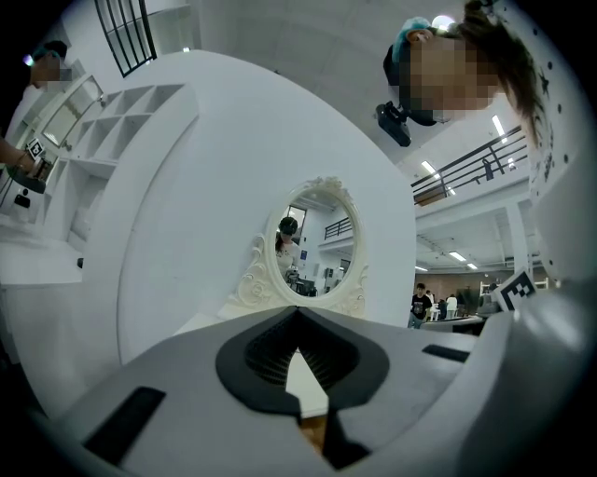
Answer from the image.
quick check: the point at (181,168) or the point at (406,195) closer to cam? The point at (181,168)
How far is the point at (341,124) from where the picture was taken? About 966 mm
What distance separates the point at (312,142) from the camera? About 834 mm
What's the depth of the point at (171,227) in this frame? About 548 mm
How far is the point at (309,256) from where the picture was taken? About 713 mm
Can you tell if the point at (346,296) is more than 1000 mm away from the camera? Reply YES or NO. NO
